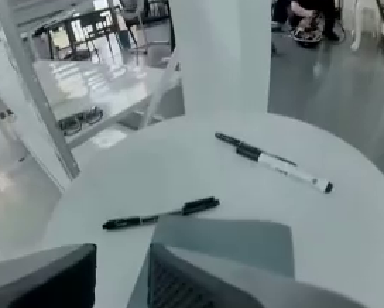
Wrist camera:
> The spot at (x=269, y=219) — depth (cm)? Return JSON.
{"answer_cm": 26.1}
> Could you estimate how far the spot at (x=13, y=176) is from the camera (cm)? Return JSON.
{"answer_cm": 136.5}
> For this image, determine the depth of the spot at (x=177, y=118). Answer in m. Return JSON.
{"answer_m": 0.455}
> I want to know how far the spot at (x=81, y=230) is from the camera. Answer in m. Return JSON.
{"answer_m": 0.249}
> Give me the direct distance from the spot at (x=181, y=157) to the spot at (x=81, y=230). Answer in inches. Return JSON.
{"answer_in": 7.6}
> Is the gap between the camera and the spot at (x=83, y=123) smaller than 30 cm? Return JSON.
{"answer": false}
